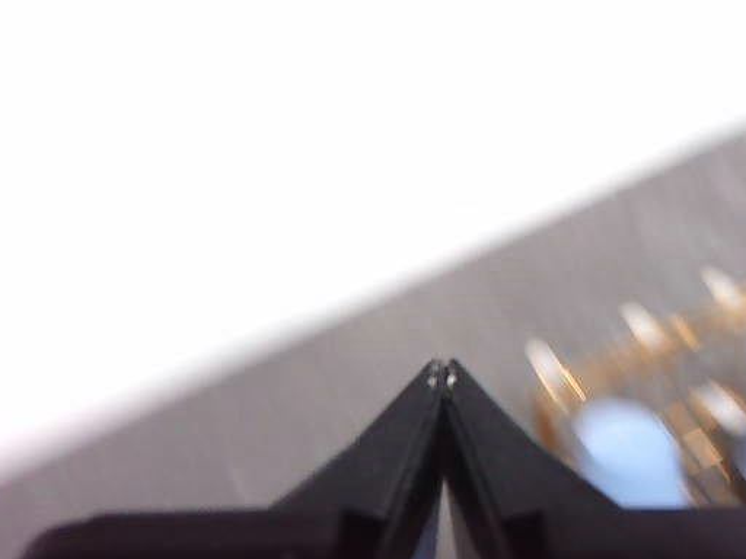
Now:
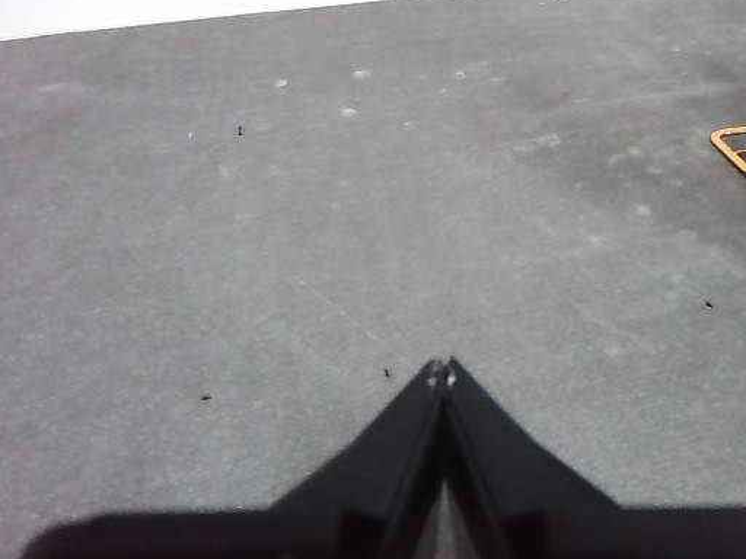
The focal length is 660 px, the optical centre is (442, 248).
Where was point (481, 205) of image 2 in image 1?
out of view
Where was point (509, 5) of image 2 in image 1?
[339, 340]
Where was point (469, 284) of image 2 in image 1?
out of view
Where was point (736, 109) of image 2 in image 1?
hidden
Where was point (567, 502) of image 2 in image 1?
on the gripper
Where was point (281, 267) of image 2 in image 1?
out of view
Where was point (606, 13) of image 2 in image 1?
[417, 336]
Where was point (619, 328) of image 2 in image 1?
out of view
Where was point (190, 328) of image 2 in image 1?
out of view
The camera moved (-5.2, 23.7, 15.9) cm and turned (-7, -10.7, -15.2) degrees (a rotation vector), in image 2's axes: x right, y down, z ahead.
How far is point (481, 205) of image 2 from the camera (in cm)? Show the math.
Match in image 1: out of view, so can't triangulate
Estimated depth ~ 37.2 cm
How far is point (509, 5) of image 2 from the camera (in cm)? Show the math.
Match in image 1: (339, 340)
Lens distortion: small
Without the rotation = (339, 340) rotated by (7, 10.7, 15.2) degrees = (453, 245)
Disparity in y = 245 - 5 = 240 px
Pixels from centre = 245 - 248 = -3 px
Depth = (focal length * move down - pixels from centre * move ahead) / disparity = (660 * 23.7 - (-3) * 15.9) / 240 = (15642 - (-47.7)) / 240 = 15689.7 / 240 = 65.4 cm
